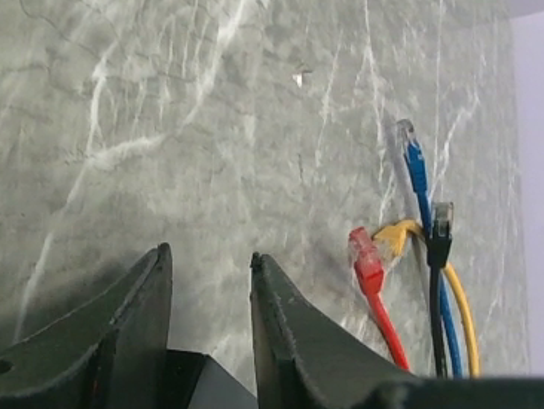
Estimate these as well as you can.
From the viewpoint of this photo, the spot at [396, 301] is 325 millimetres away.
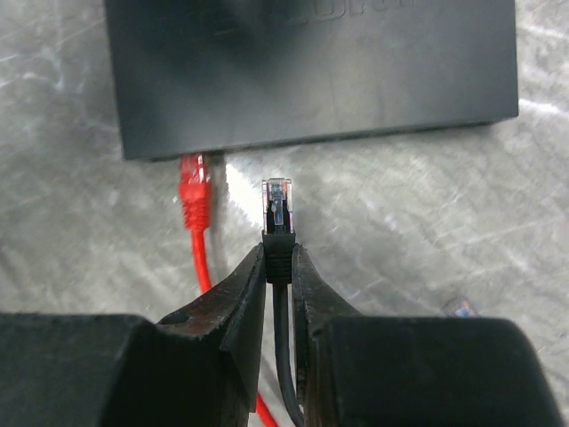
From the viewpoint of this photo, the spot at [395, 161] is 158 millimetres away.
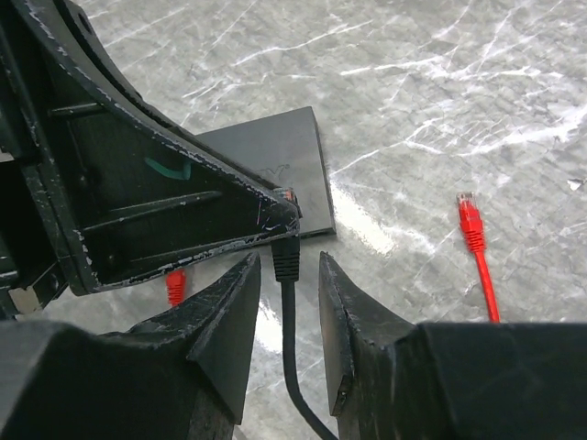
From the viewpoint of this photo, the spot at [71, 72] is 107 millimetres away.
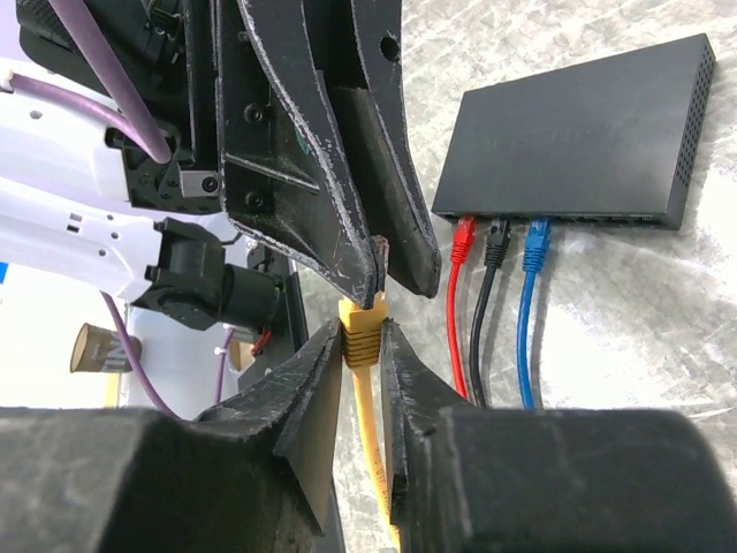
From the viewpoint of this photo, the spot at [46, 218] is 337 millimetres away.
